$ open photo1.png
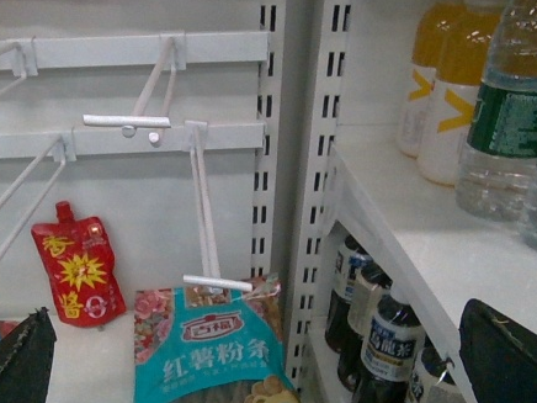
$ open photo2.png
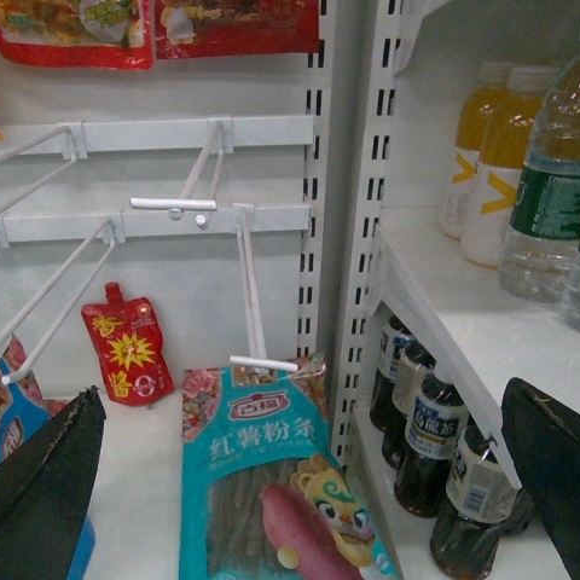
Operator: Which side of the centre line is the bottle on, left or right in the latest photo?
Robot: Right.
